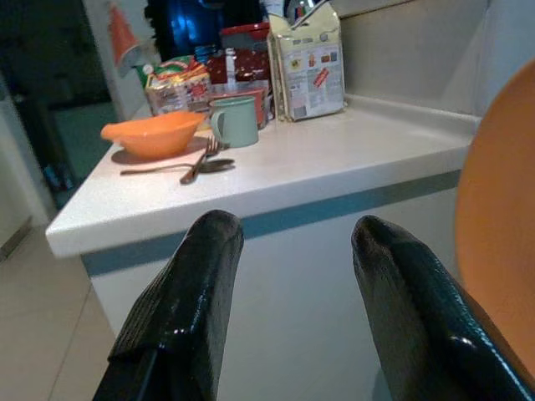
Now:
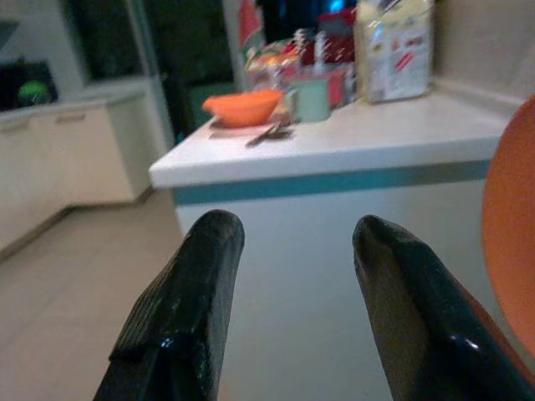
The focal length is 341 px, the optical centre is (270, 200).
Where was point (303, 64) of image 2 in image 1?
[213, 82]
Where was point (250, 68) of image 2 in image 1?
[152, 88]
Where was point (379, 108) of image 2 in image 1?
[303, 126]
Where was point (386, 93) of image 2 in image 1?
[308, 110]
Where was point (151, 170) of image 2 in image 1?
[50, 232]
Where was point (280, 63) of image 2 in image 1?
[187, 82]
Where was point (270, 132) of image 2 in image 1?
[201, 162]
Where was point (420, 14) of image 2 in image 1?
[332, 31]
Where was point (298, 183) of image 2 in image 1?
[255, 222]
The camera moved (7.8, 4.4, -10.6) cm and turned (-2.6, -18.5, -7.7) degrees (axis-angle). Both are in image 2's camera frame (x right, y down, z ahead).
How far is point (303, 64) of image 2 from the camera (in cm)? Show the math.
In image 1: (213, 82)
Lens distortion: small
Corrected for the turn = (213, 82) rotated by (2.6, 18.5, 7.7) degrees = (342, 64)
Parallax in x = 342 - 303 = 39 px
Pixels from centre = 342 - 270 = 72 px
Depth = (focal length · move right - pixels from centre · move ahead) / parallax = (341 · 7.8 - 72 · (-10.6)) / 39 = (2659.8 - (-763.2)) / 39 = 3423 / 39 = 87.8 cm
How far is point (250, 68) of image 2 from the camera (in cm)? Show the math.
In image 1: (152, 88)
Lens distortion: small
Corrected for the turn = (152, 88) rotated by (2.6, 18.5, 7.7) degrees = (282, 69)
Parallax in x = 282 - 250 = 32 px
Pixels from centre = 282 - 270 = 12 px
Depth = (focal length · move right - pixels from centre · move ahead) / parallax = (341 · 7.8 - 12 · (-10.6)) / 32 = (2659.8 - (-127.2)) / 32 = 2787 / 32 = 87.1 cm
